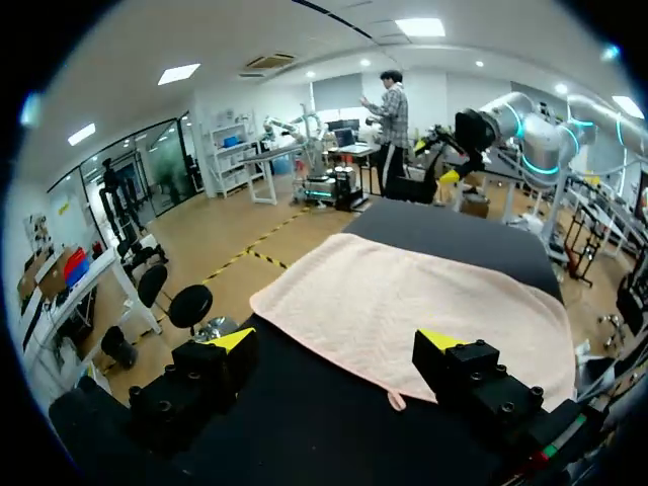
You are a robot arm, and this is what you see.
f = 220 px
Which one is deeper in the image, the surface at column 309, row 239 or the surface at column 239, row 204?
The surface at column 239, row 204 is further away.
How far back from the lens is the surface at column 297, row 97? (Unit: metres)
Approximately 3.9 m.
Guess how far the surface at column 449, row 204 is from the lens. (Unit: metres)
2.0 m from the camera.
distance from camera to the surface at column 171, row 218? (Unit: metres)
I'd estimate 3.0 m.
how far apart the surface at column 239, row 204 and the surface at column 400, row 185
(Unit: metres)
It comes to 2.4 m.
So how far away from us is the surface at column 400, row 185 in this picture? (Unit: metres)
That's 1.8 m.
